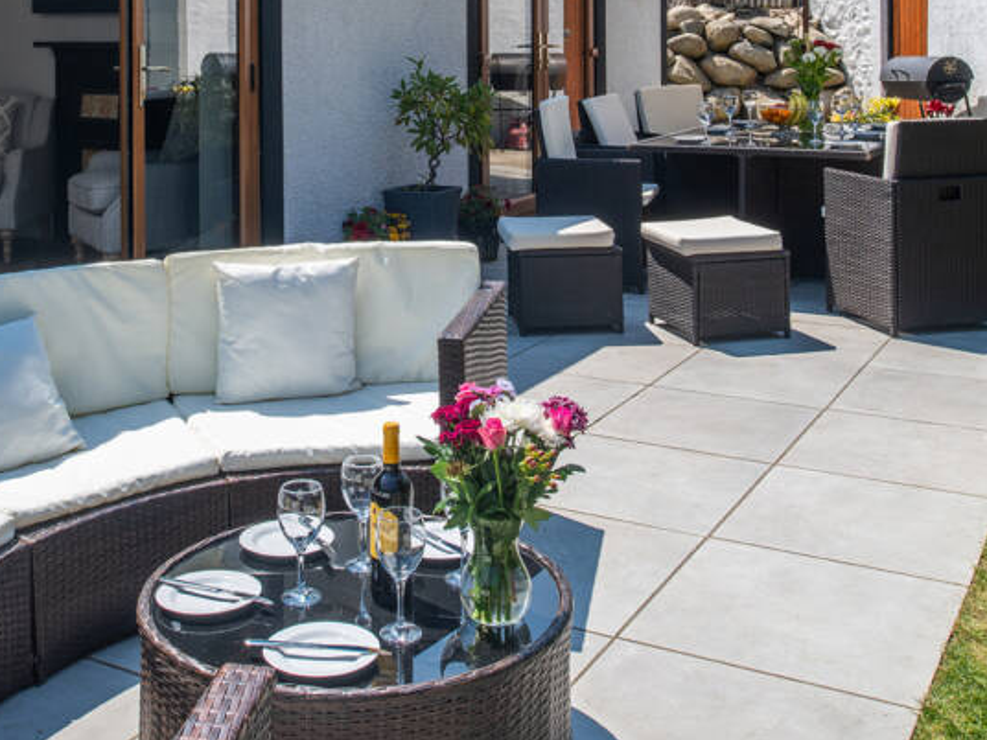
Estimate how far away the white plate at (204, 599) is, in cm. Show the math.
Endpoints: (153, 602), (262, 588)
Real span ≈ 21.8 cm
Span in pixels = √((262 − 153)² + (602 − 588)²) = 110 px
Focal length ≈ 1360 px
Distance from the camera = focal length × real span ÷ span in pixels = 1360 × 21.8 ÷ 110 = 269.5 cm
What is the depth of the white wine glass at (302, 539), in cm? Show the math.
Endpoints: (300, 478), (300, 609)
Real span ≈ 27.7 cm
Span in pixels = 609 − 478 = 131 px
Distance from the camera = focal length × real span ÷ span in pixels = 1360 × 27.7 ÷ 131 = 287.6 cm
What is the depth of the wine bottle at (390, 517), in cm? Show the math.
Endpoints: (395, 421), (398, 608)
Real span ≈ 37.9 cm
Span in pixels = √((398 − 395)² + (608 − 421)²) = 187 px
Distance from the camera = focal length × real span ÷ span in pixels = 1360 × 37.9 ÷ 187 = 275.6 cm
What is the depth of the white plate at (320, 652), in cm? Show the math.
Endpoints: (259, 651), (382, 651)
Real span ≈ 22.2 cm
Span in pixels = 382 − 259 = 123 px
Distance from the camera = focal length × real span ÷ span in pixels = 1360 × 22.2 ÷ 123 = 245.5 cm
